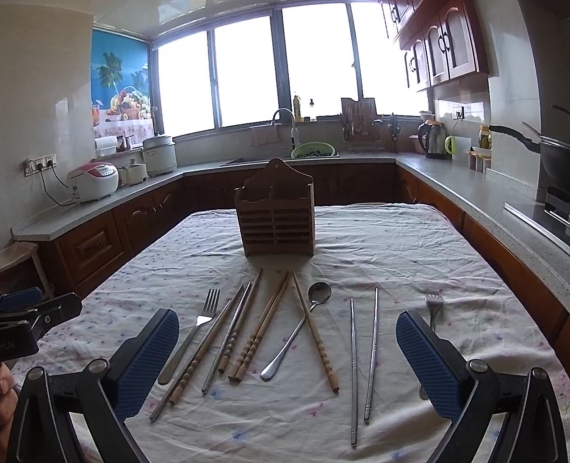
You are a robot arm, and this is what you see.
distance from camera to point (237, 383)? Roughly is fine. Point (237, 383) has a depth from the camera of 24 centimeters.
How far is point (233, 362) to point (154, 208)? Roughly is fine. The distance of point (233, 362) from point (154, 208) is about 142 centimeters.
Does point (285, 139) appear closer to the camera than point (154, 208) in this picture? No.
I'd like to know the distance between point (139, 342) and point (285, 139). Roughly is fine. The distance separating point (139, 342) and point (285, 139) is roughly 213 centimeters.
So how far away from us is point (174, 44) in this picture? Roughly is fine. Measured from the camera, point (174, 44) is 204 centimeters away.
I'm trying to figure out if point (233, 362) or point (82, 119) is closer to the camera. Which? Of point (233, 362) and point (82, 119), nearest the camera position is point (233, 362).
Tell me the distance between the camera and point (139, 342). Roughly is fine. Point (139, 342) lies at roughly 8 centimeters from the camera.
Kindly provide the distance between point (237, 383) and point (82, 119). Roughly is fine. distance from point (237, 383) to point (82, 119) is roughly 199 centimeters
